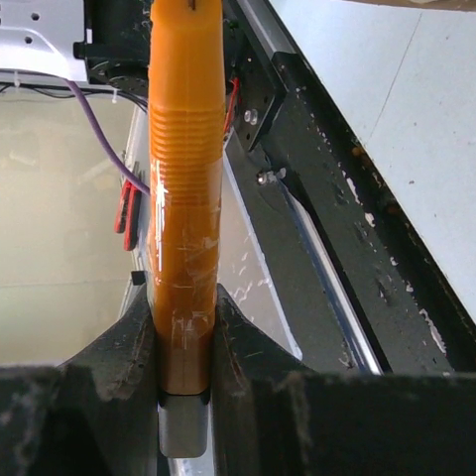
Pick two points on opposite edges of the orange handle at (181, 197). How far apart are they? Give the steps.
Actual size ≈ 1.5 cm
Endpoints: (151, 197), (219, 197)
Size in the image = 219 - 151 = 68 px
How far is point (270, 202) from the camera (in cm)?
36.1
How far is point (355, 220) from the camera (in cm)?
27.0
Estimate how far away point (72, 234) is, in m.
1.477
